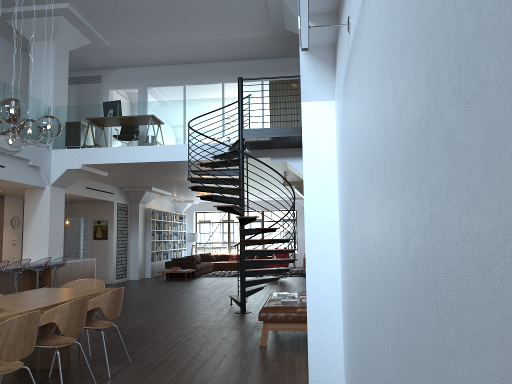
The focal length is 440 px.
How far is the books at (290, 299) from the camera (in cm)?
617.7
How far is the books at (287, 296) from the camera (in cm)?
644.6
